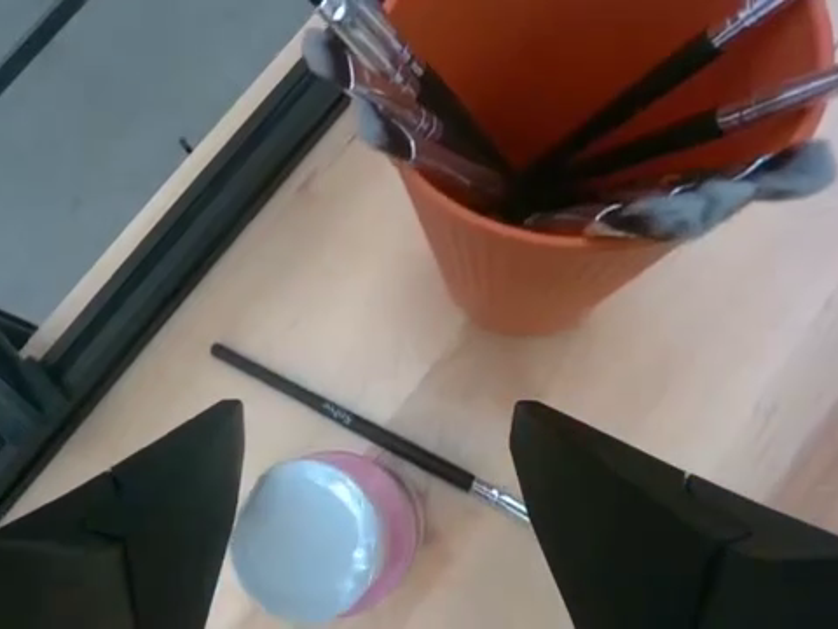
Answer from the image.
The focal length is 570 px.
the pink bottle @ (x=313, y=559) left-right offset from the jaws (cm; use signs: + is right): -1.4
the pink bottle @ (x=313, y=559) camera range (cm): 9.3
Wrist camera up/down from the tool axis toward the pink bottle @ (x=313, y=559): down
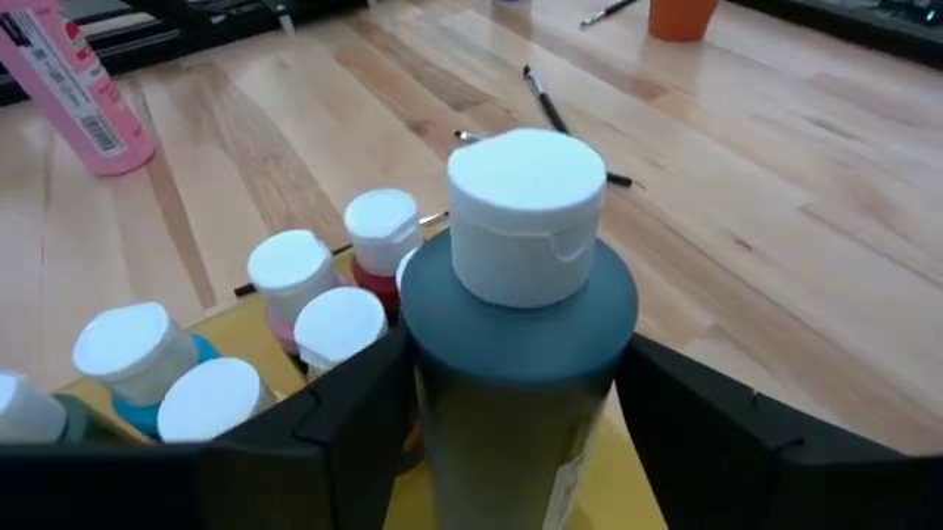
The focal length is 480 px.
the dark bottle @ (x=514, y=339) left-right offset from the jaws (cm; positive means right): -0.3
the dark bottle @ (x=514, y=339) camera range (cm): 8.7
Wrist camera up/down from the tool axis toward the dark bottle @ (x=514, y=339): up
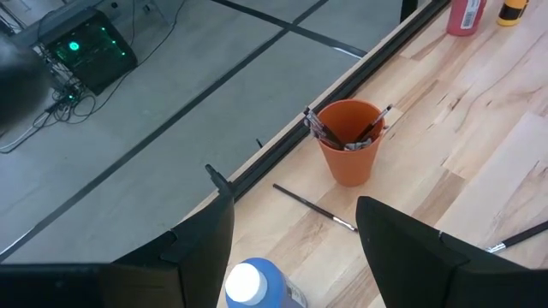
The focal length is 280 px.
the blue bottle @ (x=253, y=287) left-right offset from the jaws (cm; use signs: + is right): -2.7
the blue bottle @ (x=253, y=287) camera range (cm): 19.8
Wrist camera up/down from the tool axis toward the blue bottle @ (x=253, y=287): down
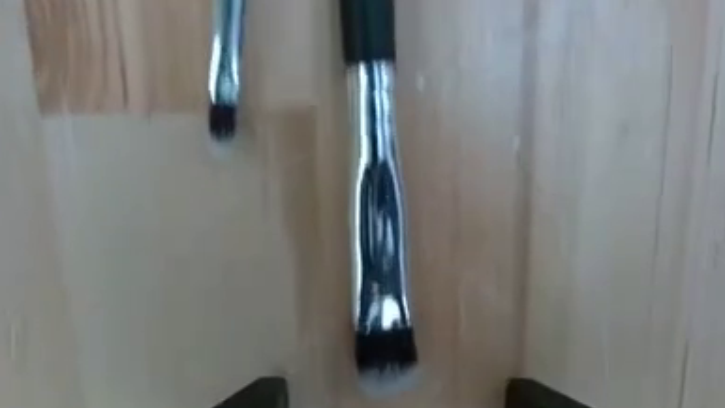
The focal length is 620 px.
the paintbrush @ (x=370, y=179) left-right offset from the jaws (cm; positive means right): -0.6
the paintbrush @ (x=370, y=179) camera range (cm): 9.9
Wrist camera up/down from the tool axis toward the paintbrush @ (x=370, y=179): up
